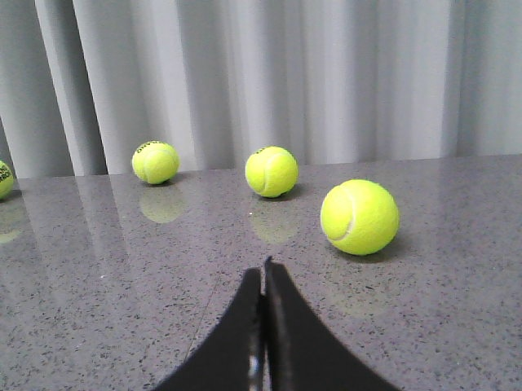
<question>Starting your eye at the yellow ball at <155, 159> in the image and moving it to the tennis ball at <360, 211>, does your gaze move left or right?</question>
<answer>right</answer>
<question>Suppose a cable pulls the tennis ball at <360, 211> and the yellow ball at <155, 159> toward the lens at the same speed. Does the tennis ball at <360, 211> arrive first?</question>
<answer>yes</answer>
